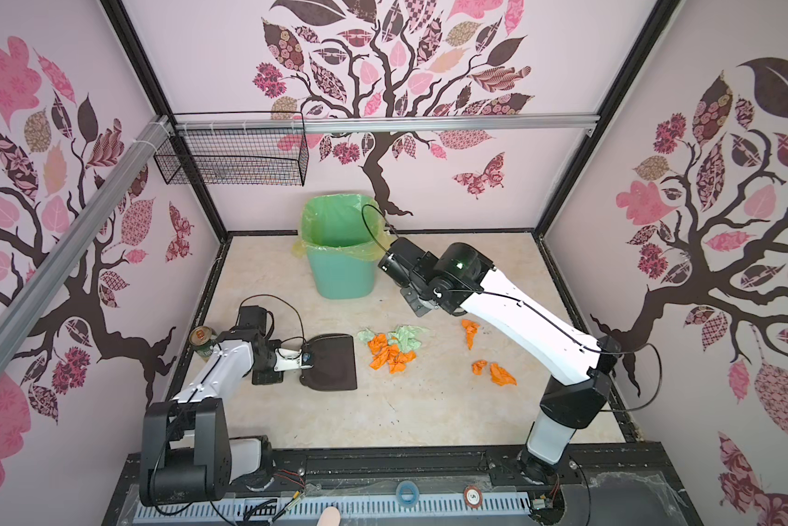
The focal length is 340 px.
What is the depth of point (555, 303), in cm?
105.2
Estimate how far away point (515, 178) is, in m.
1.140
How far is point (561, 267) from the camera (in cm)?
118.5
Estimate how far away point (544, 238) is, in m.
1.266
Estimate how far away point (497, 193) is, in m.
1.171
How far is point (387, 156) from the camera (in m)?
1.053
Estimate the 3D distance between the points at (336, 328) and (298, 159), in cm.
48.2
